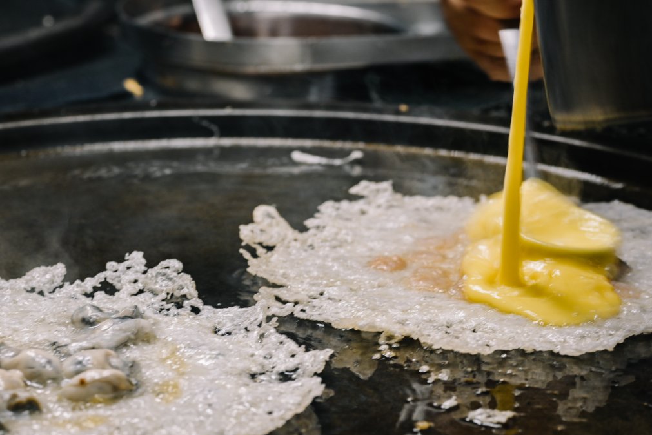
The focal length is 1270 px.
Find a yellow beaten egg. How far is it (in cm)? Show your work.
Pixel: (545, 259)
Edge pixels: (470, 238), (609, 277)
Apparent size = √((609 - 470)² + (277 - 238)²) = 144 px
True size ≈ 6.9 cm
Depth = focal length · true size / apparent size = 1270 · 6.9 / 144 = 60.9 cm
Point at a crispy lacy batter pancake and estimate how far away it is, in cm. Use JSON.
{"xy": [424, 275], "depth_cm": 62.5}
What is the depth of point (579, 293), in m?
0.588
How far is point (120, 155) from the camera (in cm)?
79.0
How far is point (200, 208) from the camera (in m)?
0.708
